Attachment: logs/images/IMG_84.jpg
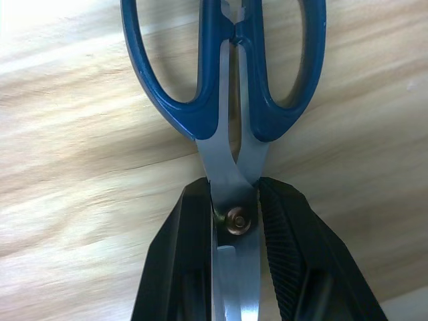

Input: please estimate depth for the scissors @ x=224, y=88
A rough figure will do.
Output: 9 centimetres.
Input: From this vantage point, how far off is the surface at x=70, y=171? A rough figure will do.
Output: 10 centimetres.
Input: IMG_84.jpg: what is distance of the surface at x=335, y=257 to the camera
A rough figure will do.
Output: 6 centimetres.
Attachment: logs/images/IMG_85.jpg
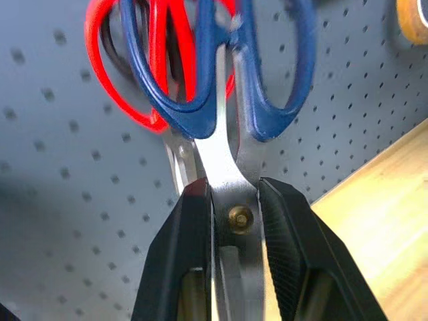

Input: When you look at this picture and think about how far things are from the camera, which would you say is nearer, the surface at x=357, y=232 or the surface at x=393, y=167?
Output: The surface at x=357, y=232.
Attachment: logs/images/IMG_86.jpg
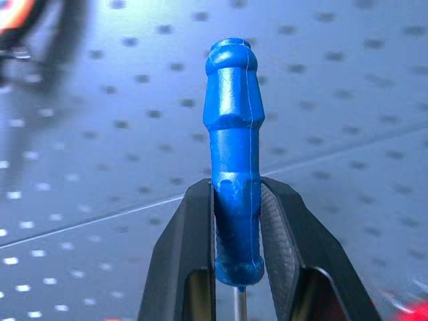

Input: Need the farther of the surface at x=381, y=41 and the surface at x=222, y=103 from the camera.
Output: The surface at x=381, y=41.
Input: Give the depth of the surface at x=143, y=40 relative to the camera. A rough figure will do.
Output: 17 centimetres.
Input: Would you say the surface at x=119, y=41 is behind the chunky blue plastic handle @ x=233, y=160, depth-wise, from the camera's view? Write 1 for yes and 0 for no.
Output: 1
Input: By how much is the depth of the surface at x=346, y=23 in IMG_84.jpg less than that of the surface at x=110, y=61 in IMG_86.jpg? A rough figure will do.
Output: 6 centimetres.
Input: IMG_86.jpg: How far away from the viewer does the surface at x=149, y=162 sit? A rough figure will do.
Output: 19 centimetres.
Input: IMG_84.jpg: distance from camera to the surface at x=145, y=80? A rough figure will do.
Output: 9 centimetres.
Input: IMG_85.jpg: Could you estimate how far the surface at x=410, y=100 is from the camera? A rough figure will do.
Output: 32 centimetres.
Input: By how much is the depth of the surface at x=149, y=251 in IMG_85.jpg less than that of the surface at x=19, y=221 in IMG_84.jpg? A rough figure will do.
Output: 3 centimetres.
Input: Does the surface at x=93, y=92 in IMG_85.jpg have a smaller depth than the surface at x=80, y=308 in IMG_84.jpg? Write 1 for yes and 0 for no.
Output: 0
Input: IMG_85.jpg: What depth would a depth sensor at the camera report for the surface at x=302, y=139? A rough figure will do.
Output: 26 centimetres.
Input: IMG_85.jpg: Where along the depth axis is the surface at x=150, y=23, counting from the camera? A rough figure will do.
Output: 14 centimetres.
